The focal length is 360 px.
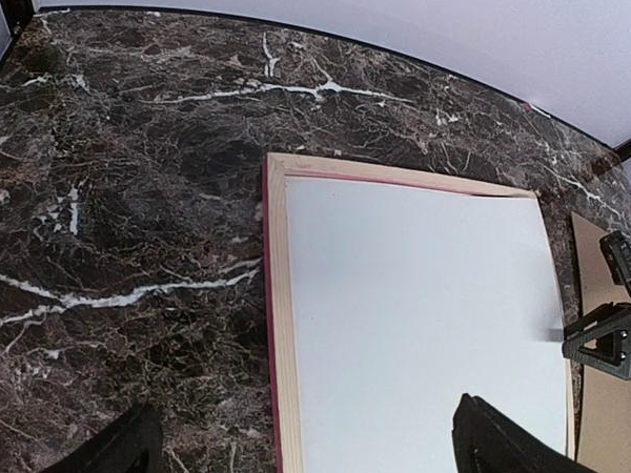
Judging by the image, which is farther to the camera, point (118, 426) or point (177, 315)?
point (177, 315)

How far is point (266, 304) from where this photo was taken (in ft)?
0.856

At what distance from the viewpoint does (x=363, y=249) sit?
298 millimetres

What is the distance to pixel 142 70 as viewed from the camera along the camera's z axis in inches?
11.44

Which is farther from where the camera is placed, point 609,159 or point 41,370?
point 609,159

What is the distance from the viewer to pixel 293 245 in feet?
0.886

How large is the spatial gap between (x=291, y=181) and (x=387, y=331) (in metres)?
0.143

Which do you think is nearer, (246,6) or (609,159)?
(246,6)

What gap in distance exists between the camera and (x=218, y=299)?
0.249 meters

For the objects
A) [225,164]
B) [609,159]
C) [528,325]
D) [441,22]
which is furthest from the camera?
[609,159]

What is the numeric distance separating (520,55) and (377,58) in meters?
0.240

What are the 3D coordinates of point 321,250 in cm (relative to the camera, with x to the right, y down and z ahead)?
(0.5, 1.1, 28.5)

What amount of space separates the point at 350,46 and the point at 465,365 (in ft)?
1.216

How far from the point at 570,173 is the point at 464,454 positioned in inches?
22.53

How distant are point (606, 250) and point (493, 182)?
0.158 metres

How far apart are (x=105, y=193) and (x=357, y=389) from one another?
0.245 meters

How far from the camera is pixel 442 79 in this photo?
435mm

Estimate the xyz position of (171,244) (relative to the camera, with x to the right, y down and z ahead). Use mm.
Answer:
(-105, 6, 251)

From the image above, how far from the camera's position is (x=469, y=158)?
1.291 feet

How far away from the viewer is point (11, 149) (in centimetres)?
22.4

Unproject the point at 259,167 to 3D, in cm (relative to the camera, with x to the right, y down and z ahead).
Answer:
(-4.7, -5.8, 29.6)

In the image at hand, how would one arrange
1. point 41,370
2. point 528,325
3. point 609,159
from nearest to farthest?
point 41,370
point 528,325
point 609,159

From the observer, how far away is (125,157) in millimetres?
259
